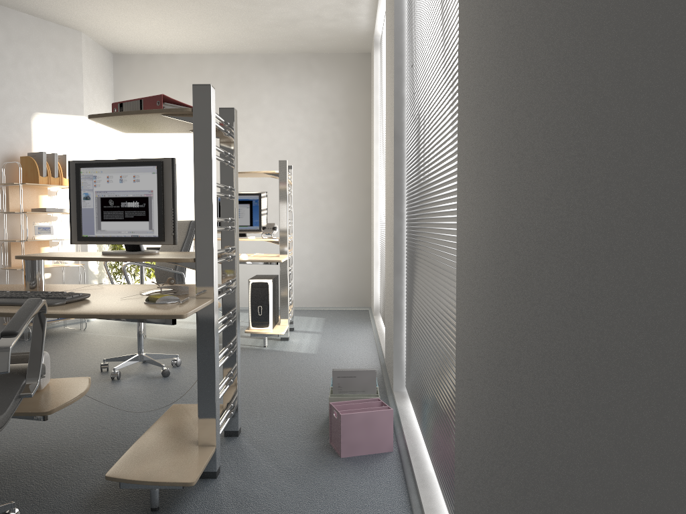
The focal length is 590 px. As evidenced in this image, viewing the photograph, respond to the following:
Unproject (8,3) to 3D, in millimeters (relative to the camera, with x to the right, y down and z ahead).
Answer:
(-2988, -2264, 5305)

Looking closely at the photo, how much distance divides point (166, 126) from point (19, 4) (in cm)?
380

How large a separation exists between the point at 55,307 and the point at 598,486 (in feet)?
6.43

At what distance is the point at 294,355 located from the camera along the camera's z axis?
182 inches

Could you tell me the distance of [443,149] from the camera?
202 centimetres

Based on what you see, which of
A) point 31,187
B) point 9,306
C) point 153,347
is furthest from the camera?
point 31,187

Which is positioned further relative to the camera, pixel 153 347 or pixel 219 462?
pixel 153 347

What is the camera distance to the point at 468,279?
4.10ft

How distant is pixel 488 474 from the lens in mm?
1072

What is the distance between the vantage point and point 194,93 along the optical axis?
7.54 feet

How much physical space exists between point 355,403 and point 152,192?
1.31m

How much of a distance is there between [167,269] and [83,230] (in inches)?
50.5

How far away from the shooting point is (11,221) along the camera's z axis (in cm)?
549

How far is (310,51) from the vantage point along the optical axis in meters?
6.82

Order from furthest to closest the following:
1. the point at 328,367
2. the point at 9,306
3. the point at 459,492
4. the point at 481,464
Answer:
the point at 328,367, the point at 9,306, the point at 459,492, the point at 481,464

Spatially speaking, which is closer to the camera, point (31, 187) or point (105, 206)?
point (105, 206)

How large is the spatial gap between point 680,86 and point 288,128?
21.9 feet

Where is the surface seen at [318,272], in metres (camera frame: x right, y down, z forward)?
(-0.29, 0.19, 7.02)

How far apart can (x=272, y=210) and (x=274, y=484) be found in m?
4.89

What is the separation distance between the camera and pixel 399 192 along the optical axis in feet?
11.1

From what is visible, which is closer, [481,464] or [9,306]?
[481,464]

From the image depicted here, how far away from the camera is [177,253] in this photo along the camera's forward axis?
2712 millimetres

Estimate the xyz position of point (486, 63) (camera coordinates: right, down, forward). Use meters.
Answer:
(0.26, -0.35, 1.09)
